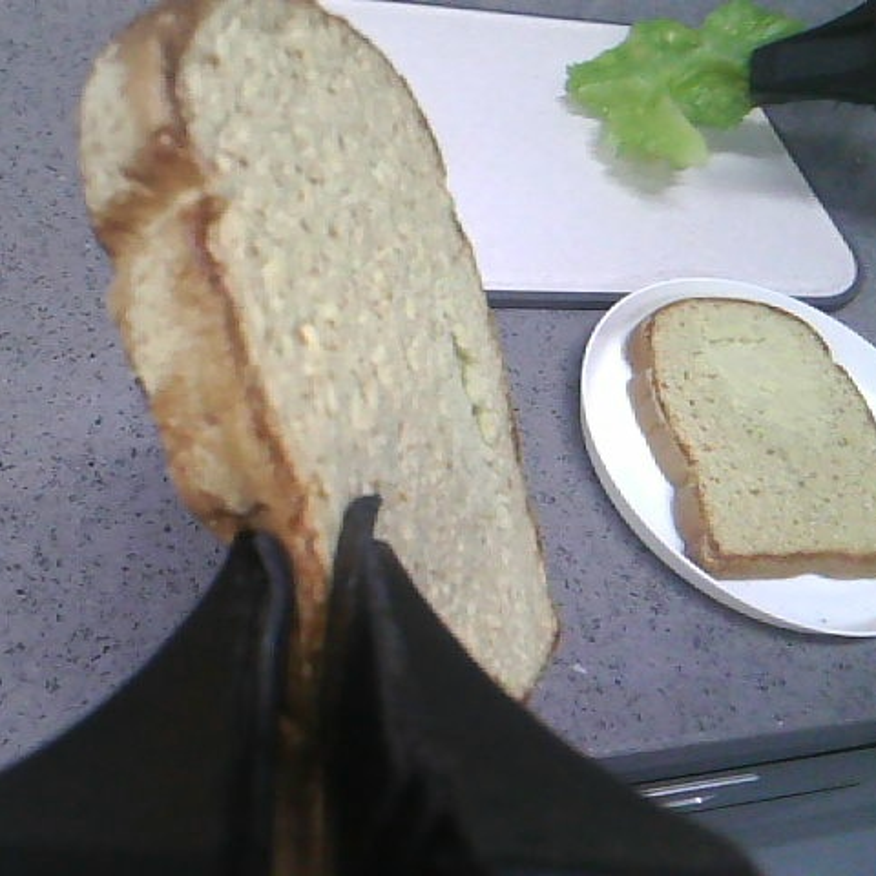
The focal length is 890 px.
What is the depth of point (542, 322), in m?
0.439
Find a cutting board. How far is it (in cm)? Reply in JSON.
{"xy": [572, 227], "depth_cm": 47.4}
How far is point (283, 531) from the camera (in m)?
0.115
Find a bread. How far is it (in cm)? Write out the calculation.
Pixel: (767, 442)
Opposite edges: (716, 299), (815, 572)
Size in pixels = √((815 - 716)² + (572 - 299)²) = 290 px
Actual size ≈ 13.6 cm
Depth = focal length · actual size / size in pixels = 890 · 13.6 / 290 = 41.7 cm
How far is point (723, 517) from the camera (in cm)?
36.4
